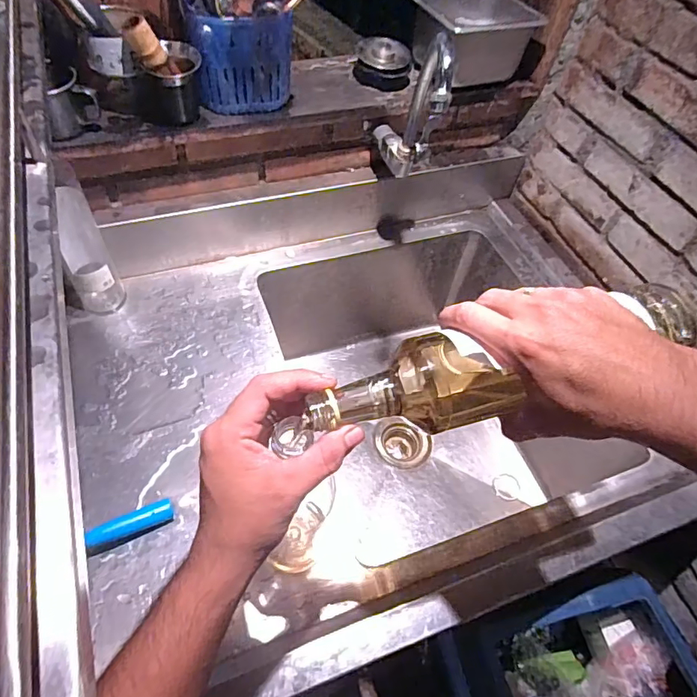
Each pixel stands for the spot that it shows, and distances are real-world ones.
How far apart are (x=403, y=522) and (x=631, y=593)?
367 mm

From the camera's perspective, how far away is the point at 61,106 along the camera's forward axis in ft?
1.956

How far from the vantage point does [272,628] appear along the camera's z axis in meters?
0.520

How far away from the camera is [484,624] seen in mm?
706

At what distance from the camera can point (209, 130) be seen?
2.150 ft

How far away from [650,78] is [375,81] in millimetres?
382

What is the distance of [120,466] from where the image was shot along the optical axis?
2.004 ft

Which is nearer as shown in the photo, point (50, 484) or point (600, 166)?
point (50, 484)

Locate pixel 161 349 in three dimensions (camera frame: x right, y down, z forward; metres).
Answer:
(-0.284, 0.001, 0.723)

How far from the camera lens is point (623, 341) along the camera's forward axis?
0.921 ft

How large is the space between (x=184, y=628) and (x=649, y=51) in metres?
0.850

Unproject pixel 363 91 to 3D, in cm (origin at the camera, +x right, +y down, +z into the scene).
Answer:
(2.3, -40.8, 76.2)

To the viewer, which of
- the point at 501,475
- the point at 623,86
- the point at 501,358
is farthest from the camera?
the point at 501,475

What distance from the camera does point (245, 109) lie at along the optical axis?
67.4 centimetres

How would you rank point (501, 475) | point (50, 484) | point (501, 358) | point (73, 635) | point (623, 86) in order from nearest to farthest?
point (73, 635)
point (50, 484)
point (501, 358)
point (623, 86)
point (501, 475)

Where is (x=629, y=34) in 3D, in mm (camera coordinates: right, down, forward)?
(393, -440, 681)

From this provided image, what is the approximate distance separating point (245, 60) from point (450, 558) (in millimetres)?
675

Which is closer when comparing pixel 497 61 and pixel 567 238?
pixel 497 61

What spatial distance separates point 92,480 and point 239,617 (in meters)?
0.245

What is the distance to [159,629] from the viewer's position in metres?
0.268

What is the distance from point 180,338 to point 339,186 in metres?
0.369

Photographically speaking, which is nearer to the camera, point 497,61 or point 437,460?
point 497,61

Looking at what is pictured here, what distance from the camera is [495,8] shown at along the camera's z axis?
2.587ft
